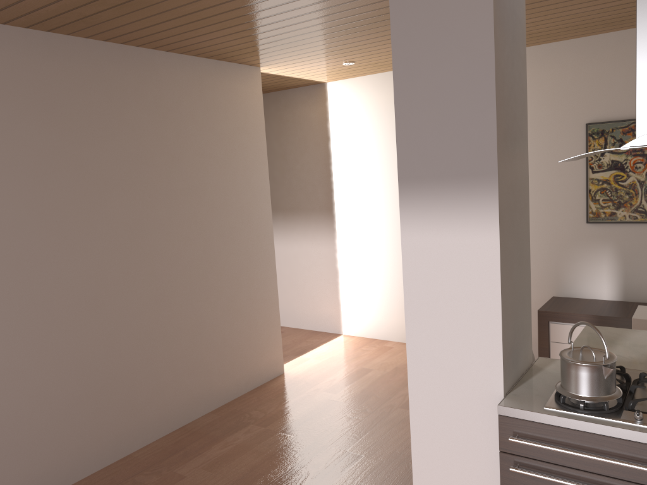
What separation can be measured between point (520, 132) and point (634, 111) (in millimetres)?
2647

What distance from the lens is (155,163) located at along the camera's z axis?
389 cm

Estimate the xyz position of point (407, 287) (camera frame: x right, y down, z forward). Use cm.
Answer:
(34, 18, 228)

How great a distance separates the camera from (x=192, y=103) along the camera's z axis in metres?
4.15

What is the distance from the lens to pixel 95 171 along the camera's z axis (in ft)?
11.5

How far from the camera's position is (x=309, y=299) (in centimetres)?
635

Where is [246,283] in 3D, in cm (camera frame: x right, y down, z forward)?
(-64, 34, 466)

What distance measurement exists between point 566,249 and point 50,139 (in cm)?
396

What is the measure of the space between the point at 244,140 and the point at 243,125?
12 cm

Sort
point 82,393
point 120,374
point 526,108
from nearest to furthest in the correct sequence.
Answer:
point 526,108 < point 82,393 < point 120,374

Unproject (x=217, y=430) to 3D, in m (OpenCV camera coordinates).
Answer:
(-0.76, 1.35, 4.02)

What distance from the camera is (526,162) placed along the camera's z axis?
7.53 feet

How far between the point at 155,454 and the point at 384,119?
11.8 feet

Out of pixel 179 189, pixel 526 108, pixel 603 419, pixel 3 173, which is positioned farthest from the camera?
pixel 179 189

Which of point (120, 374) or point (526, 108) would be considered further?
point (120, 374)

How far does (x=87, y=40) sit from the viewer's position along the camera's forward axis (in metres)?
3.45

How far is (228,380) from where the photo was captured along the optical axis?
4.51 metres

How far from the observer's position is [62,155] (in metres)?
3.34

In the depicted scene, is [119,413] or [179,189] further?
[179,189]

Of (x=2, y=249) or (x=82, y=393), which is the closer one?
(x=2, y=249)

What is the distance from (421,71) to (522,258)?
853mm

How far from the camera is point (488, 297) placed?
2092 millimetres

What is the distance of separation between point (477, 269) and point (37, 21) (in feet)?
8.71
